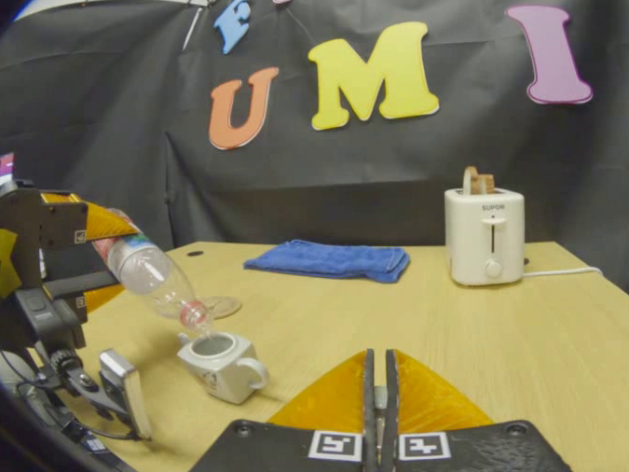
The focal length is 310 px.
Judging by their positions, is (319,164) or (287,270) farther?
(319,164)

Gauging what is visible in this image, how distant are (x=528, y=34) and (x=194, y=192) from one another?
1.206 m

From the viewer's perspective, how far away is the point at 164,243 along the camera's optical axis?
1154 mm

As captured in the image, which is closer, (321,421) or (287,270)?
(321,421)

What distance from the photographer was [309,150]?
31.76 inches

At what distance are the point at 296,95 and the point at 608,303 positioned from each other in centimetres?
94.8

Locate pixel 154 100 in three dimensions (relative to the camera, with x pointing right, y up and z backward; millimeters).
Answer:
(-762, 644, -1052)

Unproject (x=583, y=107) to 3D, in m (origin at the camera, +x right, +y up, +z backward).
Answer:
(0.524, 0.299, -0.357)

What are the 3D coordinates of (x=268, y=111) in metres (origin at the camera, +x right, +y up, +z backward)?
(-0.167, 0.446, -0.879)

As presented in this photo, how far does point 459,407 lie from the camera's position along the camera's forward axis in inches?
3.10

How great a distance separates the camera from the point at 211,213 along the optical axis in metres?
1.067

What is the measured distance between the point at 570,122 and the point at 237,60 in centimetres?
113.8

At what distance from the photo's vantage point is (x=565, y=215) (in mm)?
477

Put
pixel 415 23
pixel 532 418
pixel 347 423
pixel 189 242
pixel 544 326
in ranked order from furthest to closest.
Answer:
pixel 189 242 → pixel 415 23 → pixel 544 326 → pixel 532 418 → pixel 347 423

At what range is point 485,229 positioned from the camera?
1.270ft

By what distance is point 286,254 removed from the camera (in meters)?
0.707

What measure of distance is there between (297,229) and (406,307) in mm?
523

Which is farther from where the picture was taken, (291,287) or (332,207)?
(332,207)

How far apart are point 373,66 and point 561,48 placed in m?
0.478

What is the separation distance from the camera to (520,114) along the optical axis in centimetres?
45.6

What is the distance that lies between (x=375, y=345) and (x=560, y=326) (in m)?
0.228

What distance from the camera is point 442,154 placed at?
1.957 feet

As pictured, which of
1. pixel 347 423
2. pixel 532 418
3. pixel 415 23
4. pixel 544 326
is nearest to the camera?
pixel 347 423
